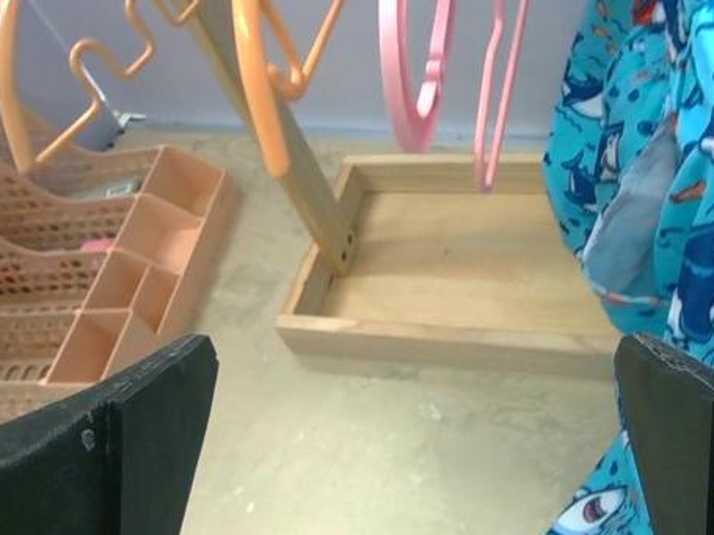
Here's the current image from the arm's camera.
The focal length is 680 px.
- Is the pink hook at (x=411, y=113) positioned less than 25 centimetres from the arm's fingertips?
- Yes
